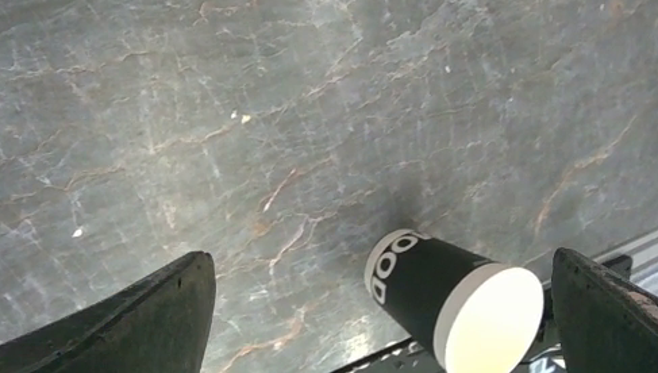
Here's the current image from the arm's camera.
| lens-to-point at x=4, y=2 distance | 0.279 m |
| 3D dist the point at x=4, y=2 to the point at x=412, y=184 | 0.281 m |
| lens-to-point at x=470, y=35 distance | 0.432 m |
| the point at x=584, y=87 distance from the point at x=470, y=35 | 0.162 m |
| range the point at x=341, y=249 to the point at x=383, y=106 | 0.107 m |
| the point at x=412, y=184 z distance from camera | 0.445 m |
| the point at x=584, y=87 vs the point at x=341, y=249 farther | The point at x=584, y=87 |
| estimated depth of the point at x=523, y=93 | 0.483 m |
